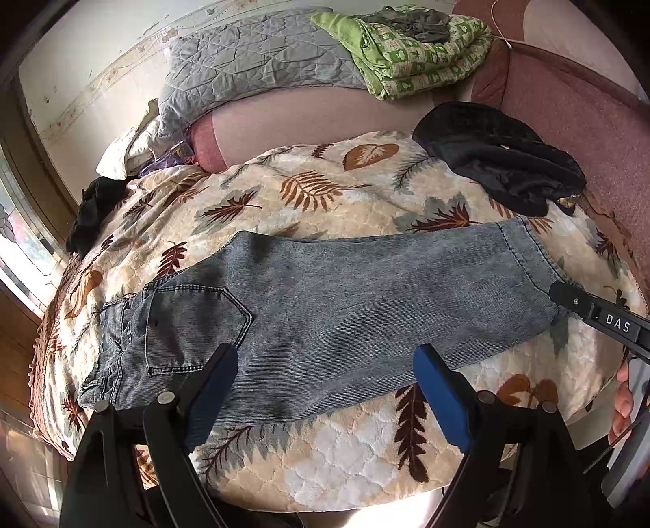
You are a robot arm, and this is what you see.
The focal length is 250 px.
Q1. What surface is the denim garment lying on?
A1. A beige quilted cover with leaves

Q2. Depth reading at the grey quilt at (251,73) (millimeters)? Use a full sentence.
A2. The grey quilt at (251,73) sits 446 millimeters from the camera.

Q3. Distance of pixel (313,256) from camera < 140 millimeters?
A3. nope

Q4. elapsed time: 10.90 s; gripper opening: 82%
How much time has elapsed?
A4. The elapsed time is 10.90 s.

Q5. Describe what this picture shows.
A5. A two-fingered gripper is held over a pair of grey denim jeans laid out on a leaf-patterned cover, with folded bedding and dark clothes behind them.

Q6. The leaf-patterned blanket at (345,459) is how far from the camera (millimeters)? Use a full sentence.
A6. From the lens, the leaf-patterned blanket at (345,459) is about 176 millimeters away.

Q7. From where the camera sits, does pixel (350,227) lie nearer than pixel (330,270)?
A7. nope

